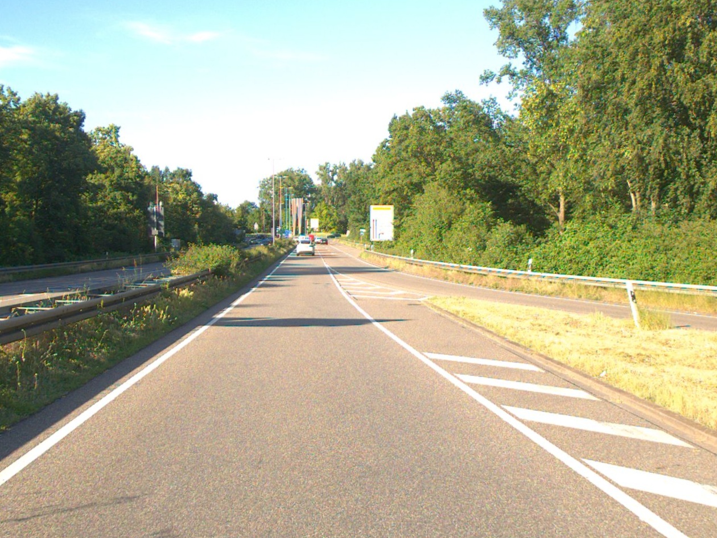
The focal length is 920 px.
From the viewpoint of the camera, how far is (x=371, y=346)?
49.4ft

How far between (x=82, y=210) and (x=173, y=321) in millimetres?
62666

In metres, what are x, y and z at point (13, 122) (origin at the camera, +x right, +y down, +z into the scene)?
(-27.06, -10.97, 71.10)

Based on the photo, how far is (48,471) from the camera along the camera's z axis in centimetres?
642

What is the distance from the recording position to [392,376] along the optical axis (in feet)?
37.7

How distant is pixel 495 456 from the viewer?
7.10 m

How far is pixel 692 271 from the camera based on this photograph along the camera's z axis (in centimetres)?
3181

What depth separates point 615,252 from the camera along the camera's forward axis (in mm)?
35845

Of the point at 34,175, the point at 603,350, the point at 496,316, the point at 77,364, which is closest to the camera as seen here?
the point at 77,364

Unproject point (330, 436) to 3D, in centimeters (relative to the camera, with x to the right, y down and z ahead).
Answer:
(-24, 134, 772)

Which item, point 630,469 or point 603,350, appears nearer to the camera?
point 630,469

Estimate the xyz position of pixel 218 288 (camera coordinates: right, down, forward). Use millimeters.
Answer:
(-4533, 588, 29508)

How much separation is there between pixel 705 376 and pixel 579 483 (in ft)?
21.0

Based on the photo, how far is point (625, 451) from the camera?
293 inches

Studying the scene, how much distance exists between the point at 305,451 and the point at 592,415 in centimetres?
324

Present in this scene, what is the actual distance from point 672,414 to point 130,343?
902cm

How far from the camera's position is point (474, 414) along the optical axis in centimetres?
895

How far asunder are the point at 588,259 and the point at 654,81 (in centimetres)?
724

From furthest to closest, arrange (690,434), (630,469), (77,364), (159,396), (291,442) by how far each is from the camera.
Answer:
(77,364) → (159,396) → (690,434) → (291,442) → (630,469)

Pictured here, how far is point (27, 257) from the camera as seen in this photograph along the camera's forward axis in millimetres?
62624

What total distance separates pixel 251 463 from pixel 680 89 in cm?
3375

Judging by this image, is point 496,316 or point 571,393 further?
point 496,316
